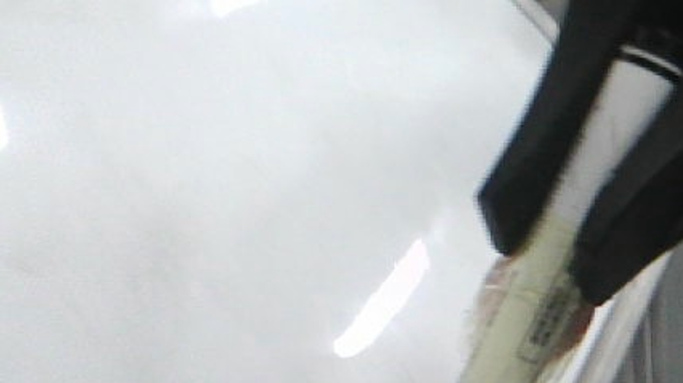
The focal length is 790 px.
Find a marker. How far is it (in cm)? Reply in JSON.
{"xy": [533, 305], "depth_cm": 16.7}
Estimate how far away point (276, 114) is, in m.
0.39
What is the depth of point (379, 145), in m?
0.42
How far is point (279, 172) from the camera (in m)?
0.37
